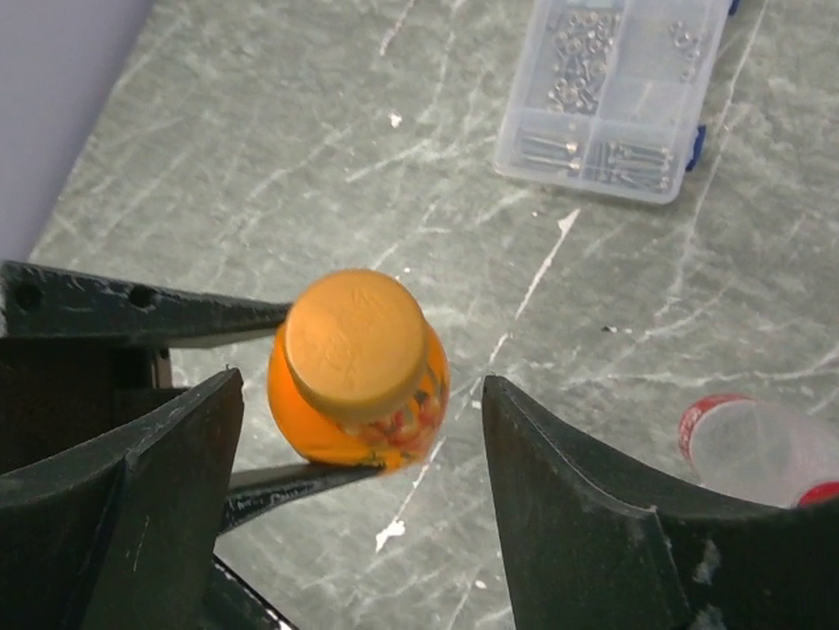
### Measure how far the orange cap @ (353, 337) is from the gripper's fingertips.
0.012 m

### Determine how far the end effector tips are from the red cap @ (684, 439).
0.287 m

